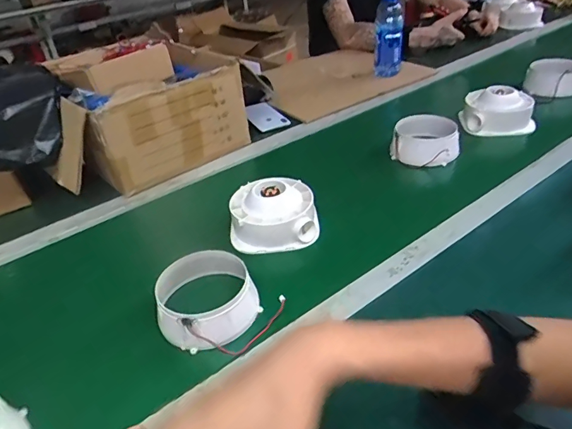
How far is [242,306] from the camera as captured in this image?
517 millimetres

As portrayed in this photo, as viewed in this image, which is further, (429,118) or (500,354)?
(429,118)

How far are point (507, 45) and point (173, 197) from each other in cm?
121.8

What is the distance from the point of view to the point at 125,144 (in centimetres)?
73.0

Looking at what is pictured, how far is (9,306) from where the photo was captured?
3.297 ft

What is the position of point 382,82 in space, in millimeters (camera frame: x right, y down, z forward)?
(255, -348, 1135)

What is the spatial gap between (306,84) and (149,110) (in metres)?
0.60

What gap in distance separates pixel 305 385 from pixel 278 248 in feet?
1.19

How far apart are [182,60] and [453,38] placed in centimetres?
82.2

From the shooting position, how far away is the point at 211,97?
0.82 meters

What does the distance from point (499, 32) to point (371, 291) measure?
121.6 centimetres

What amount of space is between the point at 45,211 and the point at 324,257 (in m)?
0.59

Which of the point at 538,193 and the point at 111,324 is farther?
the point at 111,324

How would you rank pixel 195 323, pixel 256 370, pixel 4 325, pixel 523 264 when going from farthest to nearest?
pixel 4 325 > pixel 523 264 > pixel 195 323 > pixel 256 370

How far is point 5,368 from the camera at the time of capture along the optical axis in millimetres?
1015

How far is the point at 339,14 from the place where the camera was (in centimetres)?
141.9

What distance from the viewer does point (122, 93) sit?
692mm

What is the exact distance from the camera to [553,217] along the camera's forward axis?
66.0 centimetres

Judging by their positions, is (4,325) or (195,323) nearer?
(195,323)

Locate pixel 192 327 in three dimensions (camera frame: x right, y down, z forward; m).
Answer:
(-0.105, 0.128, 0.486)

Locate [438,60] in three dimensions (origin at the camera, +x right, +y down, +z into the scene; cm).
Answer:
(47.9, -48.3, 135.5)

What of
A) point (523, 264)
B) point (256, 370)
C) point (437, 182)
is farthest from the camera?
point (437, 182)

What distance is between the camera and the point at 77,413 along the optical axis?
1.08 meters
